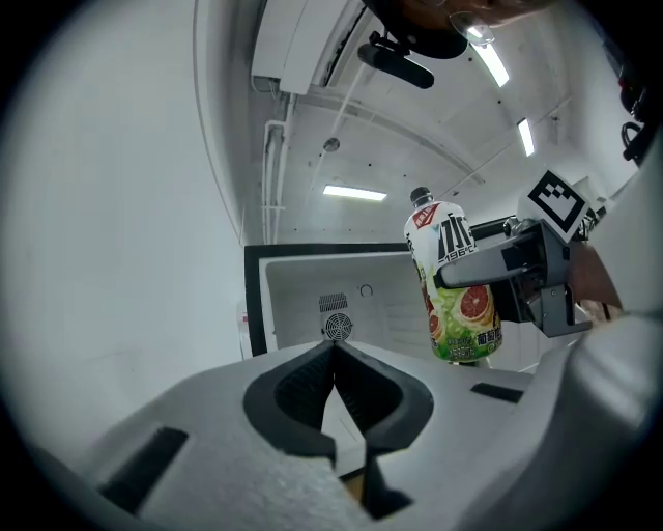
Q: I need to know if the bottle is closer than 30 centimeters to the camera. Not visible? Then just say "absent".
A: Yes.
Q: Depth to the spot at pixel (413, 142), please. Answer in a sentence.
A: In this image, the depth of the spot at pixel (413, 142) is roughly 207.2 centimeters.
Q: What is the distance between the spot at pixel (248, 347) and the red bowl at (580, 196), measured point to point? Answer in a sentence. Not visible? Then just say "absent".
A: absent
